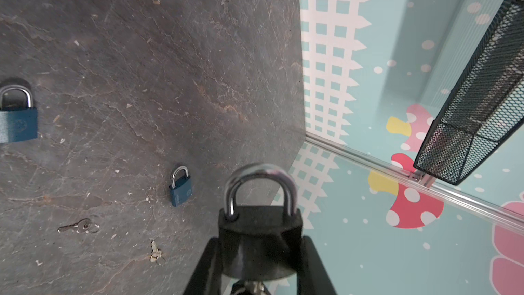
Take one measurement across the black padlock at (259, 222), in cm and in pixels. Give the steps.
Actual size ≈ 3.2 cm
Edge pixels: (218, 222), (302, 222)
Apparent size = 302 − 218 = 84 px
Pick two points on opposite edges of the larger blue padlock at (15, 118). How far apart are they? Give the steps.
Actual size ≈ 4.2 cm
Edge pixels: (14, 84), (16, 141)
Apparent size = √((16 − 14)² + (141 − 84)²) = 57 px
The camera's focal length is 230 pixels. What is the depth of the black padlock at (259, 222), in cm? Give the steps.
Distance from the camera = focal length × actual size ÷ apparent size = 230 × 3.2 ÷ 84 = 8.8 cm
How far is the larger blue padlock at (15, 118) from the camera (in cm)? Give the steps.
Distance from the camera = focal length × actual size ÷ apparent size = 230 × 4.2 ÷ 57 = 16.9 cm
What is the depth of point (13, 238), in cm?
20.8
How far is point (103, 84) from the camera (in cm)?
23.2
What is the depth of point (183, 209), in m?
0.403
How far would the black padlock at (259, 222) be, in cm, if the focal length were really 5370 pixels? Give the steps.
Distance from the camera = focal length × actual size ÷ apparent size = 5370 × 3.2 ÷ 84 = 204.6 cm
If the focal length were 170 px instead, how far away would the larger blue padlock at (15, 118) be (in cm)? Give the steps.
Distance from the camera = focal length × actual size ÷ apparent size = 170 × 4.2 ÷ 57 = 12.5 cm
